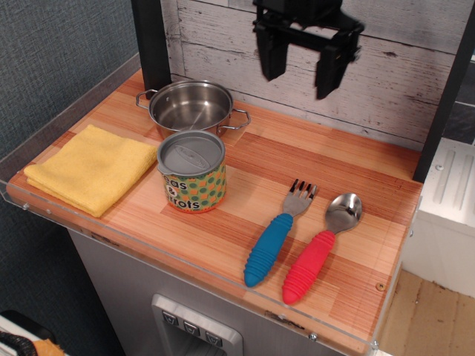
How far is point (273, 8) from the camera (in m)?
0.375
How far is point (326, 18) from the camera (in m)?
0.355
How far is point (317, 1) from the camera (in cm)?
34.6
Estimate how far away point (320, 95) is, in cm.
38.7
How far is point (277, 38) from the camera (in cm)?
39.2
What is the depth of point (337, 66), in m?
0.363
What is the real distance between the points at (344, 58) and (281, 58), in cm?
7.3
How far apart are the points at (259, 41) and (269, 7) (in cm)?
3.0
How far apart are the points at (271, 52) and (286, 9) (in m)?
0.045
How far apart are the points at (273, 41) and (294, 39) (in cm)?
2.1
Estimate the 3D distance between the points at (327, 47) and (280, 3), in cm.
6.3
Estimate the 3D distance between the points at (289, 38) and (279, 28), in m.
0.013
